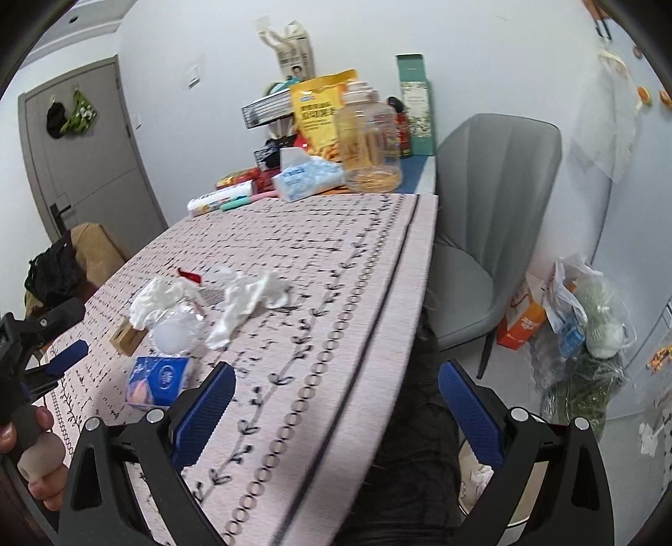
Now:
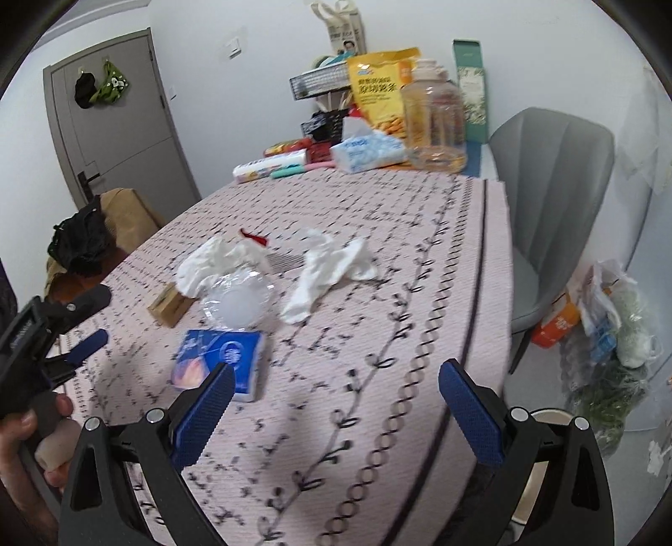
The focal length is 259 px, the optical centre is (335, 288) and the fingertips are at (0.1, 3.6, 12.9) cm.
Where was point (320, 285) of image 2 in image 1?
[238, 315]
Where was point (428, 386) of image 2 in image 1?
[318, 400]
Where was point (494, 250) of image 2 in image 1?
[409, 268]
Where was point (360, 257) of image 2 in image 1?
[271, 288]
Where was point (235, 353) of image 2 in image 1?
[169, 374]
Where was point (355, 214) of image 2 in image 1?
[284, 244]
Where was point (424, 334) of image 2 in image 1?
[321, 355]
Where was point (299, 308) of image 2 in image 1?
[219, 336]
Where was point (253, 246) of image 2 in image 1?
[188, 283]
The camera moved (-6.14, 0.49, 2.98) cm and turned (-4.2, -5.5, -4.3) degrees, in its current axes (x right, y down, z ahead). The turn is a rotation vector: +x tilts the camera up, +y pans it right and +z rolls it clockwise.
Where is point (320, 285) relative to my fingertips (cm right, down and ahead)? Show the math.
Same point in image 1: (238, 315)
Lens distortion: too large to triangulate
Depth ≈ 22.4 cm
Right of the camera = (x - centre x) · depth / focal length = (320 - 335) · 22.4 / 259 = -1.3 cm
Down from the camera = (y - centre y) · depth / focal length = (285 - 288) · 22.4 / 259 = -0.3 cm
Offset = (right, down, depth) - fingertips = (-1.3, -0.3, 22.4) - (0.1, 3.6, 12.9) = (-1.4, -3.9, 9.5) cm
Between the fingers? no
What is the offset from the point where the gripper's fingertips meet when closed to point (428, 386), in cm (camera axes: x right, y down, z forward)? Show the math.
Same point in image 1: (318, 400)
Lens distortion: too large to triangulate
Depth ≈ 15.2 cm
Right of the camera ≈ 6.0 cm
Down from the camera ≈ 6.3 cm
Offset = (right, down, depth) - fingertips = (6.0, 6.3, 15.2) - (0.1, 3.6, 12.9) = (5.9, 2.7, 2.3) cm
Between the fingers? no
